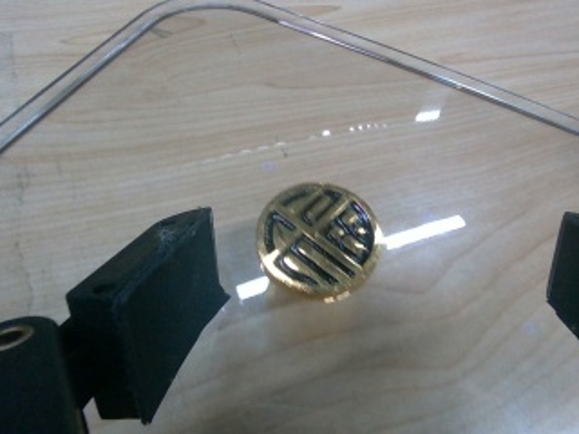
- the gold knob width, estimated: 0.032 m
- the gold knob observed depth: 0.101 m
